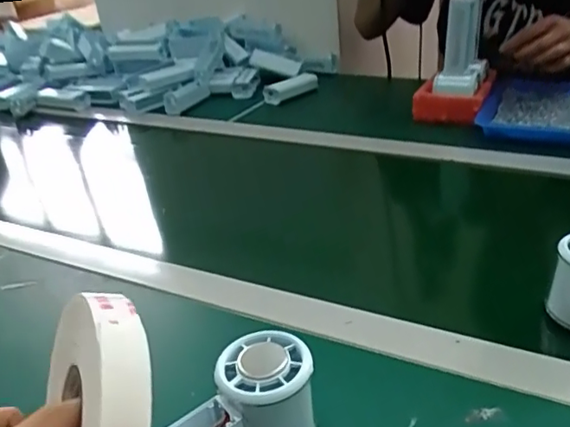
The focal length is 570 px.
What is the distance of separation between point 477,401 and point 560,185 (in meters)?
0.653

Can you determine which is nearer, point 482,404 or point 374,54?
point 482,404

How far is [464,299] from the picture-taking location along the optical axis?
1.199 meters

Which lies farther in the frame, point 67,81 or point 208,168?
point 67,81

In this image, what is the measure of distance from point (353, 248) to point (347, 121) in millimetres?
256

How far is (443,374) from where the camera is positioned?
388 millimetres

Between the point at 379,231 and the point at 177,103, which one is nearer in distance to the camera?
the point at 177,103

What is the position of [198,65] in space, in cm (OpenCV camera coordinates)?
(-16.0, -27.5, 105.9)

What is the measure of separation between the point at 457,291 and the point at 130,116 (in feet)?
2.434

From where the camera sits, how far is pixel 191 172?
3.198 ft

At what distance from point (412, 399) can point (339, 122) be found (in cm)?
76.1

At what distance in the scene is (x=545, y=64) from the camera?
74.6 centimetres

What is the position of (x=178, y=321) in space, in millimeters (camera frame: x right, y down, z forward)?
(-92, 95, 499)

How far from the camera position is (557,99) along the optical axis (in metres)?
0.791

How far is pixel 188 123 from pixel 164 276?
1.395ft

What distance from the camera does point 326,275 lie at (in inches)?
48.14

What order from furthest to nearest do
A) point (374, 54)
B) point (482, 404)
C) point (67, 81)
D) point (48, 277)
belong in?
point (67, 81) → point (374, 54) → point (48, 277) → point (482, 404)

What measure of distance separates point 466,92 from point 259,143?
29.6 cm

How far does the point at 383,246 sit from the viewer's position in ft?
3.708

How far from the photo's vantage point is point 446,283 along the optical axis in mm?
1171

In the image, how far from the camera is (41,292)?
0.533 meters

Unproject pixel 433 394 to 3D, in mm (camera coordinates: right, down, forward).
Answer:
(98, 120, 371)

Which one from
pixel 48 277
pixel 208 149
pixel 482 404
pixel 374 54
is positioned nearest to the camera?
pixel 482 404
